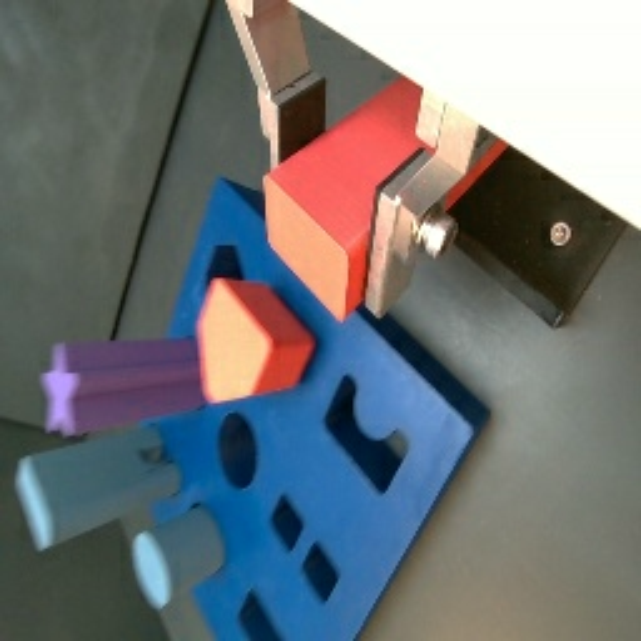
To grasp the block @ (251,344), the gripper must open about 7.0 cm.
